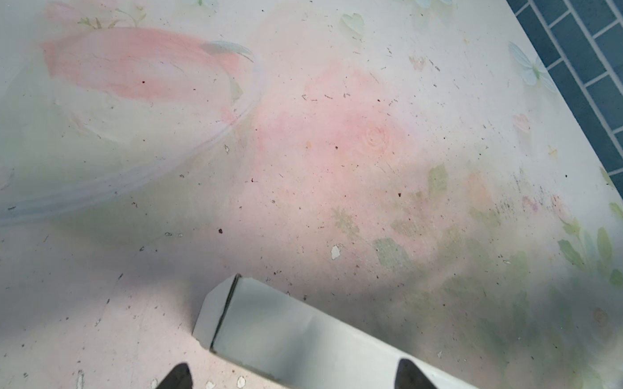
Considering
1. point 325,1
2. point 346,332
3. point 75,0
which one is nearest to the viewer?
point 346,332

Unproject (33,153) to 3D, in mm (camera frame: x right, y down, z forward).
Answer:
(-211, -30, 213)

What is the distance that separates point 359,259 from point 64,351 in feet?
0.789

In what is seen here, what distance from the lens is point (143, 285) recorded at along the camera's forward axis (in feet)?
0.705

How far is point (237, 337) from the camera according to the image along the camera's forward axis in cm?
12.1

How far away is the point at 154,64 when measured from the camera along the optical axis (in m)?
0.275

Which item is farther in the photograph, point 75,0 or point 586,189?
point 586,189

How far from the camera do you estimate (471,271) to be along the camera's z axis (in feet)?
1.144

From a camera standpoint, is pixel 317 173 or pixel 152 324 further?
pixel 317 173

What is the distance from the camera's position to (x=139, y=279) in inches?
8.45

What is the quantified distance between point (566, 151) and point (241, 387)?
1.921ft

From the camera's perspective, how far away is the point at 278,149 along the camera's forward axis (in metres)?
0.299

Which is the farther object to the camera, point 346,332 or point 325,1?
point 325,1

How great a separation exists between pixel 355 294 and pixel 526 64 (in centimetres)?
52.5

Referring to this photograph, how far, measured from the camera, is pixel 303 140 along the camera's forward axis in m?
0.315

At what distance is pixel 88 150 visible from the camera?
9.00 inches

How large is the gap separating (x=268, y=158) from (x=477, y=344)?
0.923 ft

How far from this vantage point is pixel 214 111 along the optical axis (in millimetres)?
284

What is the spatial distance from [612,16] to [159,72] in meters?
0.729

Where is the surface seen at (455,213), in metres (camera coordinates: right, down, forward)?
(0.170, 0.023, 0.368)

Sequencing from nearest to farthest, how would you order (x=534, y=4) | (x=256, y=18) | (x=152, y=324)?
(x=152, y=324)
(x=256, y=18)
(x=534, y=4)

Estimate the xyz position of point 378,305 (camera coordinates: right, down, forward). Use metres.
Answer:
(0.062, 0.100, 0.287)

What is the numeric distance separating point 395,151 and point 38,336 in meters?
0.357
